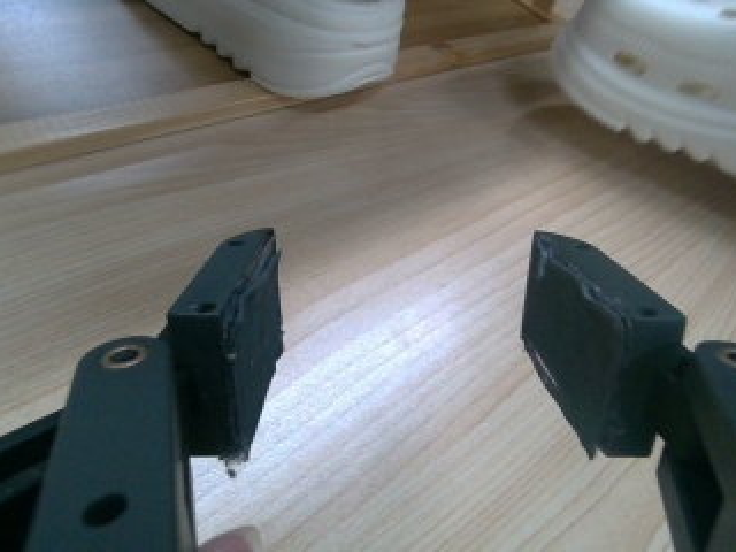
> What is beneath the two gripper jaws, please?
A light wood-grain surface is beneath the gripper jaws.
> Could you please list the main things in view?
In view are two black gripper jaws, two white shoes with ridged soles, a light wooden surface, a wooden edge strip and a bit of a fingertip.
> Which has the larger distance to the camera, the point at 286,40 or the surface at 309,412?
The point at 286,40
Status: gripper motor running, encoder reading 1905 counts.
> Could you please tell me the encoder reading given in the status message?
1905 counts
> is the surface at 67,330 closer than 10 inches to the camera
Yes
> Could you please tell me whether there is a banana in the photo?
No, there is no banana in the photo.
